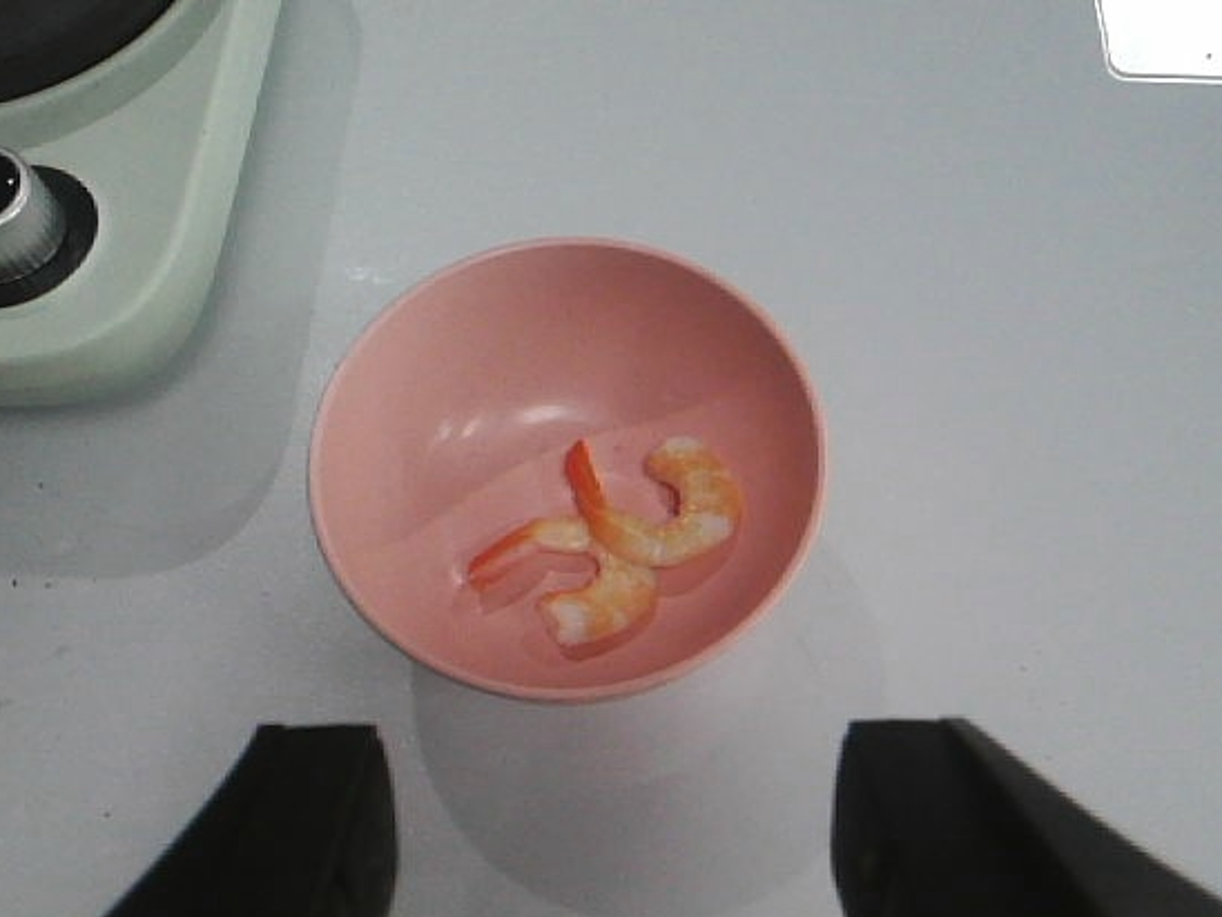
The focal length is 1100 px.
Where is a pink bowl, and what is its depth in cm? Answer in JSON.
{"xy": [534, 346], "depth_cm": 33.0}
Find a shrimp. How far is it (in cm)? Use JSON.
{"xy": [681, 462], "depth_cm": 32.8}
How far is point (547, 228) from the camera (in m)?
0.391
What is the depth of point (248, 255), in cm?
38.9
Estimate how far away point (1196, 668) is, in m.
0.317
